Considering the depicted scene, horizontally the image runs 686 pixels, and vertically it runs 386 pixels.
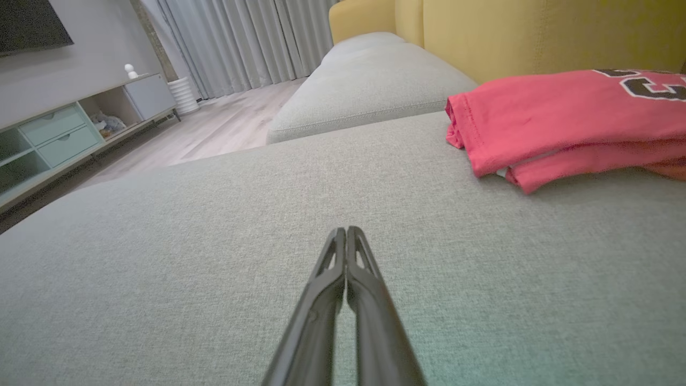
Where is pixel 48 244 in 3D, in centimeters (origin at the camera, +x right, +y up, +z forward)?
(-36.8, -3.7, 31.1)

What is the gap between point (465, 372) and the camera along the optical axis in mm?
128

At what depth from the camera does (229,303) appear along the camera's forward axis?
183 millimetres

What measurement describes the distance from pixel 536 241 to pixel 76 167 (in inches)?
115.41

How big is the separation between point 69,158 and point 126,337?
233.1 centimetres

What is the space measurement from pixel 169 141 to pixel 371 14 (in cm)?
211.7

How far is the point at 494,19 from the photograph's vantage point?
22.27 inches

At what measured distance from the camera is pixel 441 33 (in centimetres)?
101.2

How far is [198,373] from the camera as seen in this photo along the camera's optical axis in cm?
15.3

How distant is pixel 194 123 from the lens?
8.478 feet

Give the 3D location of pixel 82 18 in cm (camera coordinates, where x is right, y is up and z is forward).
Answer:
(-227.5, 170.9, 213.2)

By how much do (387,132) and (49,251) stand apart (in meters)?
0.445

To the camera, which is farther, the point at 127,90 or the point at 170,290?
the point at 127,90

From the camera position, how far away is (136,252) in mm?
250

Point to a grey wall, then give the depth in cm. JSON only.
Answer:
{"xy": [80, 59], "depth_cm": 210.3}

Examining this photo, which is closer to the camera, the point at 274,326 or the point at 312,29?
the point at 274,326

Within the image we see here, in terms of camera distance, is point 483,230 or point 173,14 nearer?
point 483,230

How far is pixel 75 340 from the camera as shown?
0.616 ft
